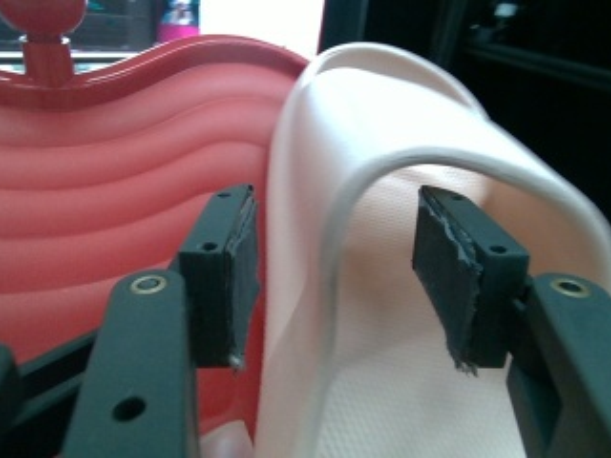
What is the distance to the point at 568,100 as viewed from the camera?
0.887m

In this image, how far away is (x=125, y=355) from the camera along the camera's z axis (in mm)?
60

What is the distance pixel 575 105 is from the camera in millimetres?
880

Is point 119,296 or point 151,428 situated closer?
point 151,428

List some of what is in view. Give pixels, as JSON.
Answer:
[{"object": "red moulded seat", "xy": [77, 191]}, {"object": "pale pink cushion", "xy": [401, 123]}]

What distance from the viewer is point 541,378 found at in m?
0.072

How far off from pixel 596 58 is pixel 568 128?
148 millimetres

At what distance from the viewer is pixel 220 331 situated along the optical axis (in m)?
0.084

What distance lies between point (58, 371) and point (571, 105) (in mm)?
1065

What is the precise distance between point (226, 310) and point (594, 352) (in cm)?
6.2

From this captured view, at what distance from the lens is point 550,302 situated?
6.9 centimetres

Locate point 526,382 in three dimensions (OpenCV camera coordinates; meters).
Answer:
(0.039, 0.027, 0.073)

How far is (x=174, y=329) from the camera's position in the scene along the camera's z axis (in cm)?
6.5

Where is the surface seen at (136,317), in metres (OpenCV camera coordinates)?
(-0.028, 0.014, 0.067)

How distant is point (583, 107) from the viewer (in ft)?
2.857
